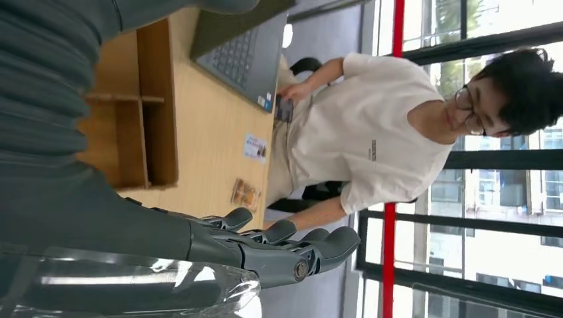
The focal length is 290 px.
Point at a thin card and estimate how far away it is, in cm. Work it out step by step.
Location: (255, 144)
Opposite edges: (252, 158), (260, 138)
Size in the image = sqrt((260 - 252)^2 + (158 - 138)^2) = 22 px
Real size ≈ 5.1 cm
Distance from the camera = focal length * real size / size in the image = 290 * 5.1 / 22 = 67.2 cm
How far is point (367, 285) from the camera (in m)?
3.454
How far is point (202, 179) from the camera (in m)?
0.527
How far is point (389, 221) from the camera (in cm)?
137.7
